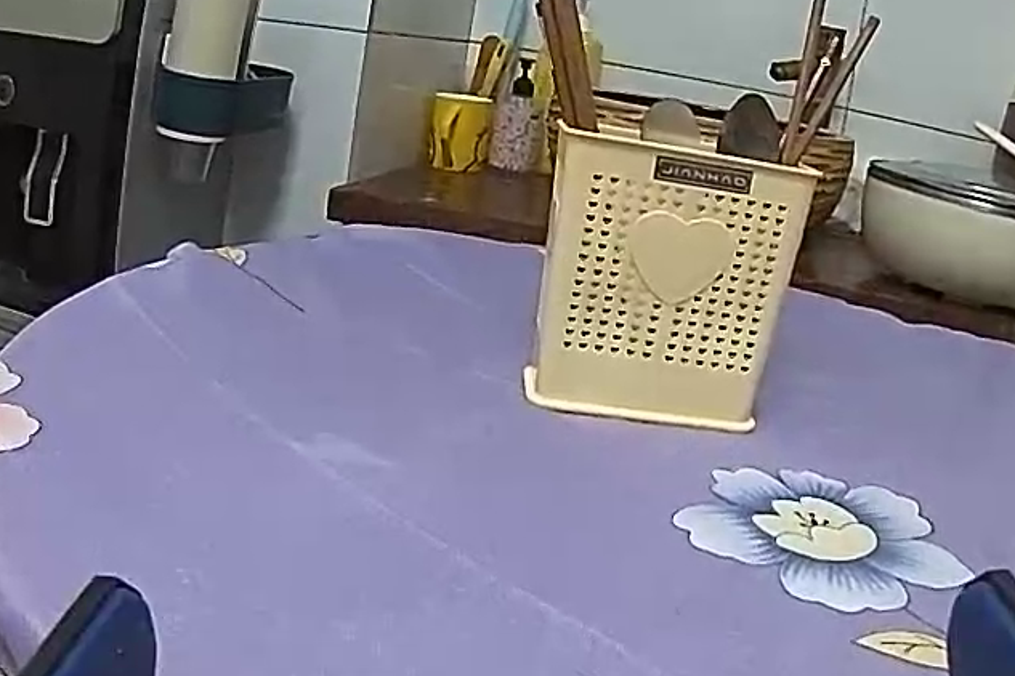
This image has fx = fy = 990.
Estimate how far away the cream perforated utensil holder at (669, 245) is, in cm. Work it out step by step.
Real size ≈ 13.2 cm
Edges: (545, 264), (781, 298)
Size in pixels = √((781 − 545)² + (298 − 264)²) = 238 px
Distance from the camera = focal length × real size / size in pixels = 990 × 13.2 / 238 = 54.9 cm
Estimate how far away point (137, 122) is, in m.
0.957
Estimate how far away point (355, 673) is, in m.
0.289
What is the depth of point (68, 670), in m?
0.087
